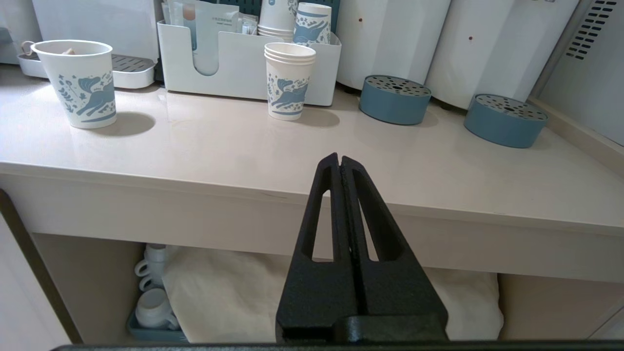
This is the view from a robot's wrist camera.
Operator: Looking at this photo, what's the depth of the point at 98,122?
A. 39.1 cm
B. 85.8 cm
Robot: A
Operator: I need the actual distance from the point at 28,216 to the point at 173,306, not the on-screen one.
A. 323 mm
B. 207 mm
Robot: A
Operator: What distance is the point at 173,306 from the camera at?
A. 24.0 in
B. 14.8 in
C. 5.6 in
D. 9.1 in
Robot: A
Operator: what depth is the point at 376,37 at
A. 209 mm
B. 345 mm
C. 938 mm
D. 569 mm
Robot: D
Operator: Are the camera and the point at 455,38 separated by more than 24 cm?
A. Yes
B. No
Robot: A
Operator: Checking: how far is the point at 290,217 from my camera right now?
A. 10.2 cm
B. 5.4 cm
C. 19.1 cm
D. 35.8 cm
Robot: D
